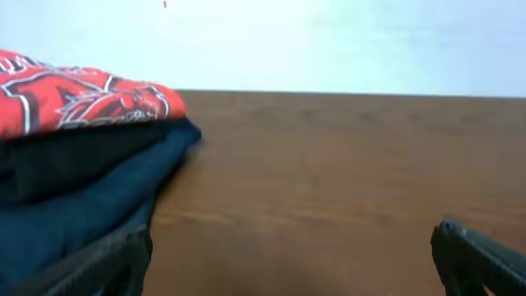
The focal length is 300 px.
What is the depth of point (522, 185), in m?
0.404
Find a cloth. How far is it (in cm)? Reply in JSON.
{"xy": [54, 162], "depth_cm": 25.2}
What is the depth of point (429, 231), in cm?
33.1
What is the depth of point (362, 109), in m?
0.577
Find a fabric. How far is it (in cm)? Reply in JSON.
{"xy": [52, 98], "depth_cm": 25.2}
